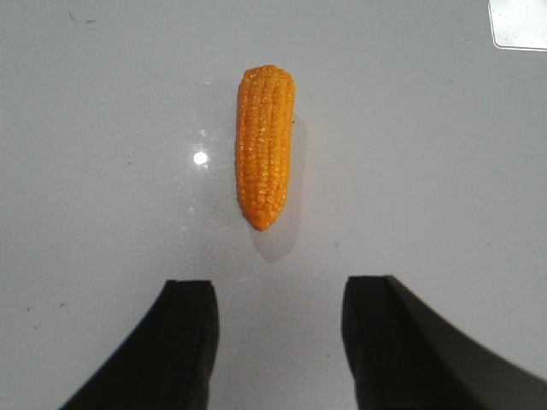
> Looking at the corn, how wide is it? Roughly is fine. Reply in plain English.
Looks like 0.04 m.
> What is the longest measurement of the corn? Roughly is fine. Reply in plain English.
Roughly 0.13 m at its longest.
> How far away does the corn sit from the point where this was shot? Roughly is fine. Reply in plain English.
The corn sits about 0.33 m away.
